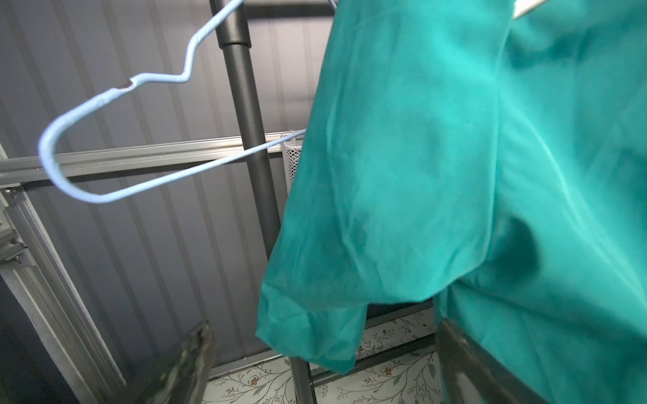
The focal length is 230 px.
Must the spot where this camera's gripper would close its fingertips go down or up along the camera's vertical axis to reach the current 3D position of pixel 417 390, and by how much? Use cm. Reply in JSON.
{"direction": "down", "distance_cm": 29.6}

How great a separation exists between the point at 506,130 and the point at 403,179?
0.172 feet

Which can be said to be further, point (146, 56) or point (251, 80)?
point (146, 56)

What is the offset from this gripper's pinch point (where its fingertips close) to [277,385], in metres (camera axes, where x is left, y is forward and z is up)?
(0.095, 0.378, -0.309)

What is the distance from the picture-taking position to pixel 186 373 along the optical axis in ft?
0.255

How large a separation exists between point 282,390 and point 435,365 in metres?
0.327

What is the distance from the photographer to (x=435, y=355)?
503 millimetres

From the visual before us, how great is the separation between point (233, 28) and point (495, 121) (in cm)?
19.1

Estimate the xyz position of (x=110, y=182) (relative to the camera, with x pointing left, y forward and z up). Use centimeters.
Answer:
(35.0, 37.3, 3.0)

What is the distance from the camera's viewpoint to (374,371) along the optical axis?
0.480 m

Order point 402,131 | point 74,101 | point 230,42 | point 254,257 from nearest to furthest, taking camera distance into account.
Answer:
point 402,131
point 230,42
point 74,101
point 254,257

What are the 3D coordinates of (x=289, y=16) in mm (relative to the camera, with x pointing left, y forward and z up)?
(55, 368, 283)

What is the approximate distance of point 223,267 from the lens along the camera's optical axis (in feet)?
1.548

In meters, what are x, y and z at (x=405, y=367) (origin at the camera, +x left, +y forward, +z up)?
(-0.175, 0.485, -0.332)

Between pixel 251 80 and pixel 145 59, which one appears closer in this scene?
pixel 251 80

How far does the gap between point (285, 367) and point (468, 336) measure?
1.755 ft

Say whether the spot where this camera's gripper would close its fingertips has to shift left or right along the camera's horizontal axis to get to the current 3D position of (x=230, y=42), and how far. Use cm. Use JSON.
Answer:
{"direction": "left", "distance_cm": 7.4}

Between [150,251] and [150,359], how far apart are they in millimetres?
249

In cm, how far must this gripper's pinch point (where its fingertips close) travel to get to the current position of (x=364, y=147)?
7.9

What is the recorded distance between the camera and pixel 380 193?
0.109 metres

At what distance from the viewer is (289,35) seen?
1.234ft

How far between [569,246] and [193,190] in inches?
18.27

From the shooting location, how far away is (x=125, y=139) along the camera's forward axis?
0.361 metres

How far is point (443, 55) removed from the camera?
0.100m

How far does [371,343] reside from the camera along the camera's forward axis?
0.539 metres

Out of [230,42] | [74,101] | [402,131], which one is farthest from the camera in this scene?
[74,101]

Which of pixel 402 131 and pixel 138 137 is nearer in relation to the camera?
pixel 402 131
